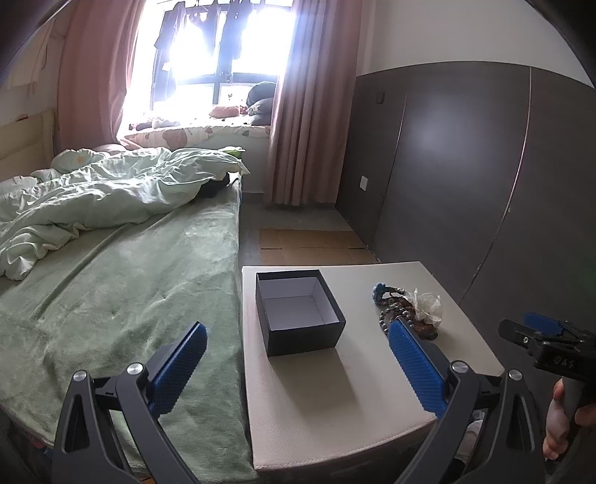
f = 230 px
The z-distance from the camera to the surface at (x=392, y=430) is 21 centimeters.
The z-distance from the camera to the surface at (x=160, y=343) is 27 centimeters.
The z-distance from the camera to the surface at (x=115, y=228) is 51 centimeters.
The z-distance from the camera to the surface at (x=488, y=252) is 60 centimeters.
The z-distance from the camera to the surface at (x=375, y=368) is 29 centimeters.
